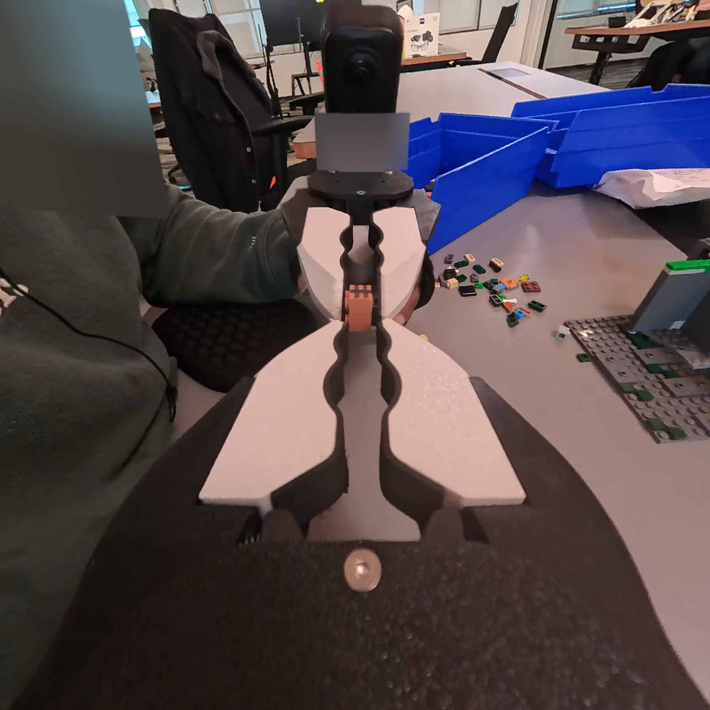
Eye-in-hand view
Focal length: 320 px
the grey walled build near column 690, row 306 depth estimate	25.4 cm.
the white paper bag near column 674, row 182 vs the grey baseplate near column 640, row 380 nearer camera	The grey baseplate.
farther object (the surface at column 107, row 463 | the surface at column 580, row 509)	The surface at column 107, row 463.
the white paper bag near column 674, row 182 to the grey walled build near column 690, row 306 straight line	20.5 cm.
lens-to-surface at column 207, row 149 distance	108.1 cm.
